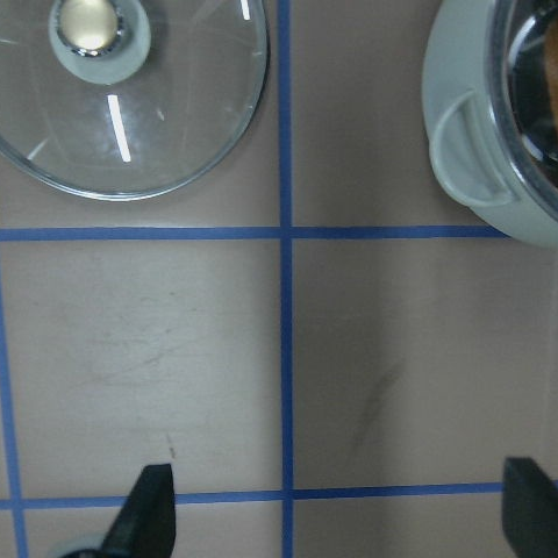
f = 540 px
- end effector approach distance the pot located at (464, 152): 198 mm
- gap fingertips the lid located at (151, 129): 345 mm
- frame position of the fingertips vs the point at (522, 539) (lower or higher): higher
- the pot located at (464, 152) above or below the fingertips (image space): above
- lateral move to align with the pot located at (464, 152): 98 mm to the right
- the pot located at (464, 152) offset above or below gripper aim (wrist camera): 120 mm up
